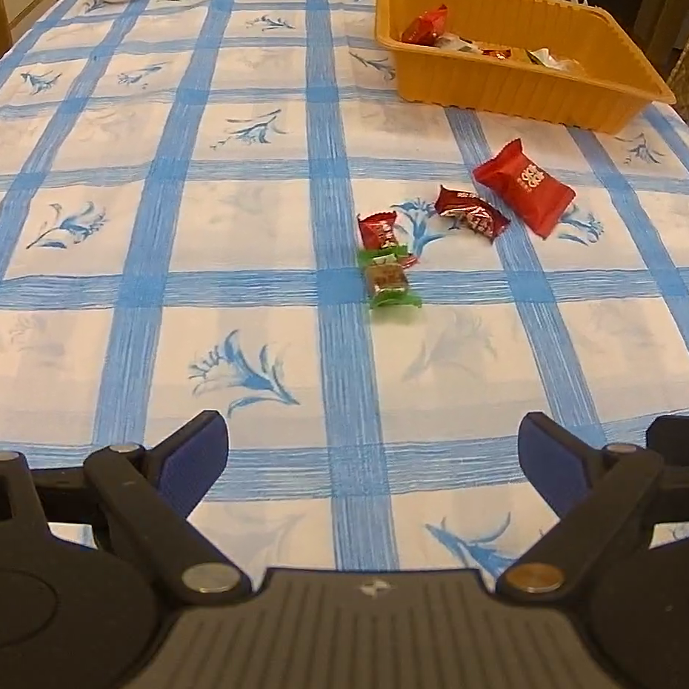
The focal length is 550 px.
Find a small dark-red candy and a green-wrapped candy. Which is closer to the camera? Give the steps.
Small dark-red candy: pixel (470, 212), depth ≈ 36.1 cm
Green-wrapped candy: pixel (388, 282), depth ≈ 31.2 cm
Compare the depths: 31.2 < 36.1
Answer: green-wrapped candy
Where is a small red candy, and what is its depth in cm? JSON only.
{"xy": [378, 230], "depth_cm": 33.1}
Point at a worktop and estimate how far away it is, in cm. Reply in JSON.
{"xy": [17, 230], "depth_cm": 32.7}
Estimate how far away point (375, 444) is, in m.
0.262
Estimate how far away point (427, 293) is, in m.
0.329
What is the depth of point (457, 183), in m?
0.401
